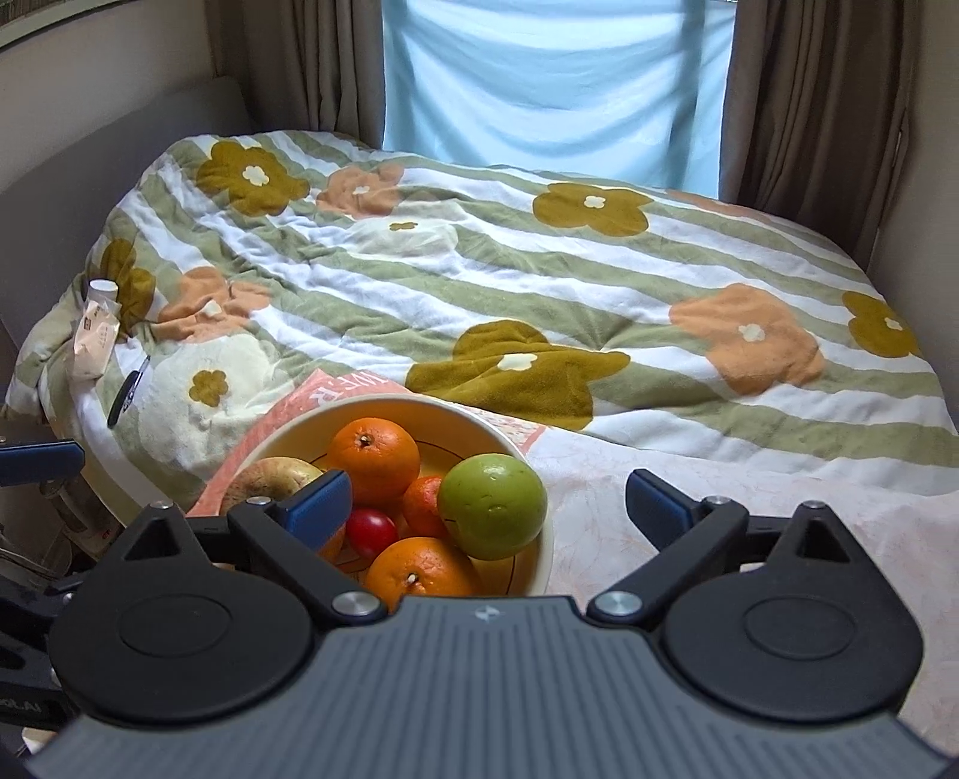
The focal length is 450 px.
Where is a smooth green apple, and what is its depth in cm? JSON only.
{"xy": [492, 507], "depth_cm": 20.0}
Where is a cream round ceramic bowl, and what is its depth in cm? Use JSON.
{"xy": [542, 564], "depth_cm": 21.0}
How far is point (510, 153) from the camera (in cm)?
134.7
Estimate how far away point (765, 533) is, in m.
0.077
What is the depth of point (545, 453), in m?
0.303
